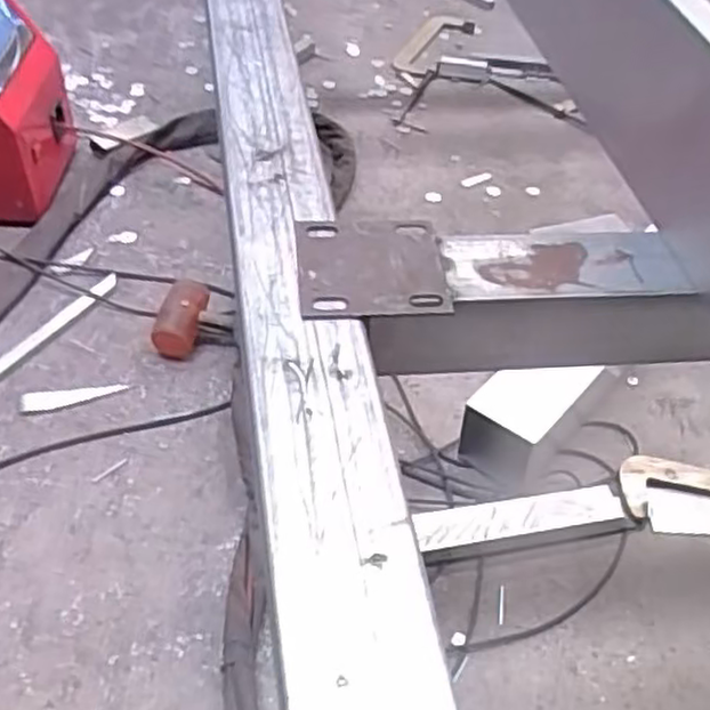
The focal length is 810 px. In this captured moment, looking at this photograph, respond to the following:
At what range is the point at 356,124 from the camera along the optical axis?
182.4 cm

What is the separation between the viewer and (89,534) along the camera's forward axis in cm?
98.0

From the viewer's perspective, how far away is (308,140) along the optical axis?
0.738 metres

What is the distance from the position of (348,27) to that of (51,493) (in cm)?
161.0

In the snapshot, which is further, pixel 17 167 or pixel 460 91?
pixel 460 91

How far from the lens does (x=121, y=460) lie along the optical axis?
1.060 meters

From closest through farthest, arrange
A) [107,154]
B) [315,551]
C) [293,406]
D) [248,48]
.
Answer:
[315,551]
[293,406]
[248,48]
[107,154]

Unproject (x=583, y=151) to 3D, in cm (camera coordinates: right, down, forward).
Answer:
(48.7, -43.3, 172.4)

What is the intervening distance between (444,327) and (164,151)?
1.050m

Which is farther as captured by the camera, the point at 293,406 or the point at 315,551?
the point at 293,406

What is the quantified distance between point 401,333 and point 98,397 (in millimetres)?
653

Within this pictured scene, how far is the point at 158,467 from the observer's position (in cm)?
105.5

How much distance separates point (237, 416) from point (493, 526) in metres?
0.373

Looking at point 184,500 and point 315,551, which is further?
point 184,500

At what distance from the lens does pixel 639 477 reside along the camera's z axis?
106.5 centimetres

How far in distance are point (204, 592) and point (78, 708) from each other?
0.171 metres

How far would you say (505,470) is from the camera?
1.057 meters

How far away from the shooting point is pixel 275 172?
0.705 metres

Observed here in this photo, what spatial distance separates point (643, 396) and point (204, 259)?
0.729 meters

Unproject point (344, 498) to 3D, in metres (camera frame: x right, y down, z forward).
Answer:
(-0.006, 0.082, 0.465)

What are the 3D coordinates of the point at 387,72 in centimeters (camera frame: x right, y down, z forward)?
(8.0, -66.4, 196.1)

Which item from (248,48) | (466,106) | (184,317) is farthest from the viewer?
(466,106)

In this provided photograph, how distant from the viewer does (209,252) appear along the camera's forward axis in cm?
136.5
